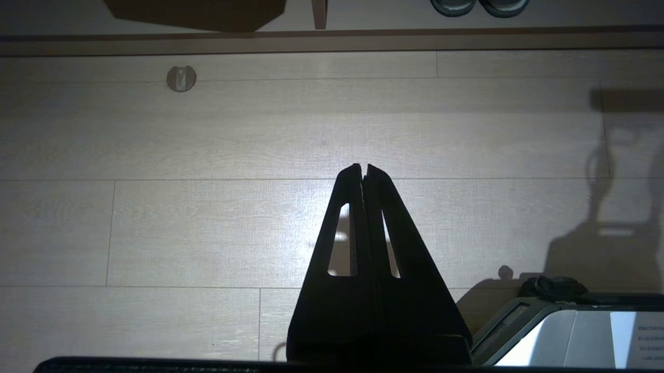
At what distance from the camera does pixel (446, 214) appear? Roughly 615 mm.
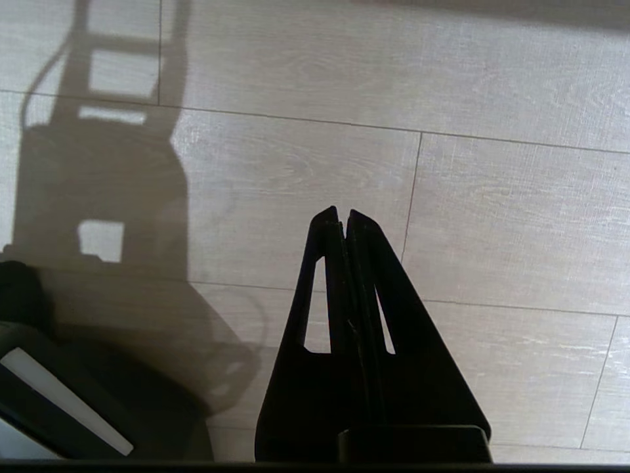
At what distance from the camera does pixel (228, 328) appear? Roughly 509 mm.
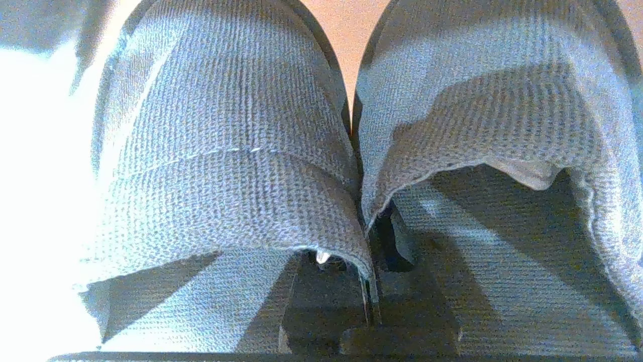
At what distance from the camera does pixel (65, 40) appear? Roughly 247 mm.
